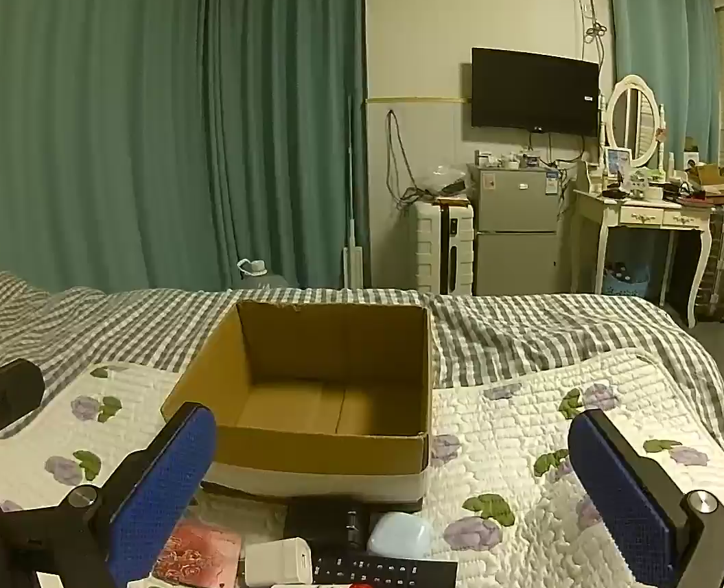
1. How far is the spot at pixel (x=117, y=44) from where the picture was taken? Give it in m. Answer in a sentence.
The spot at pixel (x=117, y=44) lies at roughly 1.273 metres from the camera.
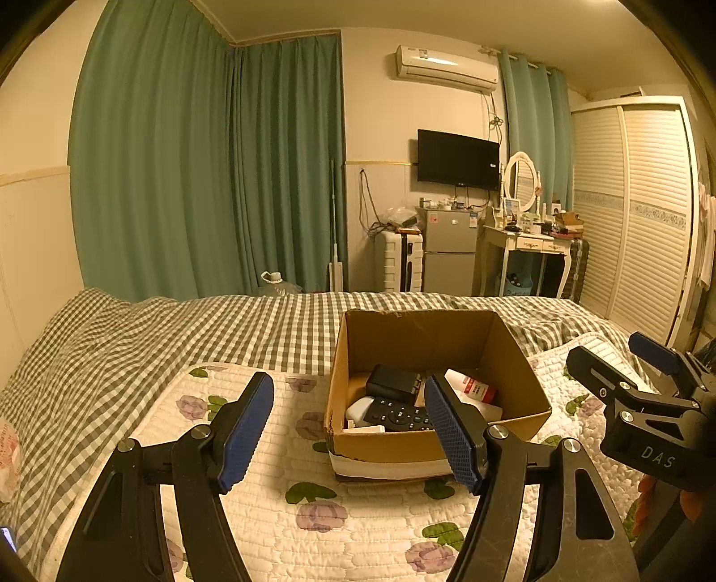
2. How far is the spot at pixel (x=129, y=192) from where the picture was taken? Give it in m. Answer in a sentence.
The spot at pixel (x=129, y=192) lies at roughly 0.840 metres from the camera.
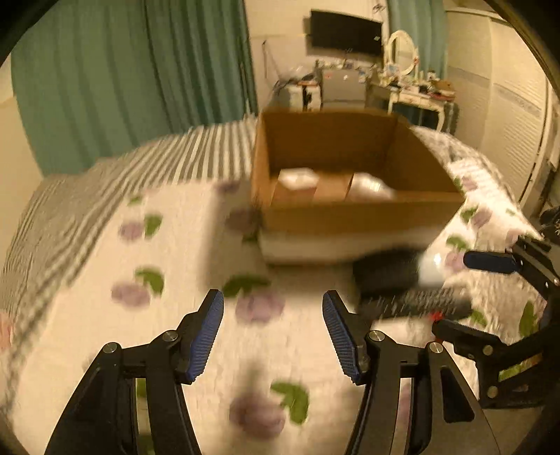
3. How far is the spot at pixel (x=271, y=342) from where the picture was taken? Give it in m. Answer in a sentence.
The spot at pixel (x=271, y=342) lies at roughly 0.189 metres from the camera.
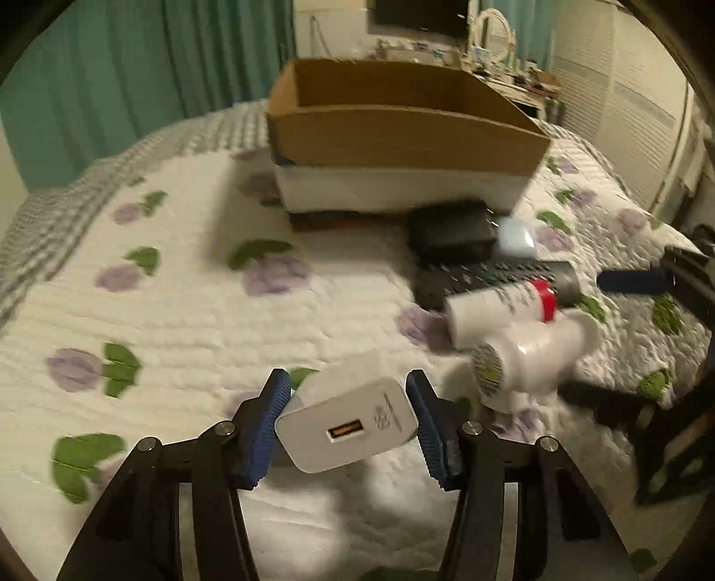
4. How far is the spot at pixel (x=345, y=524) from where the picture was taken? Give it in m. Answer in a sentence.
The spot at pixel (x=345, y=524) lies at roughly 0.106 metres from the camera.
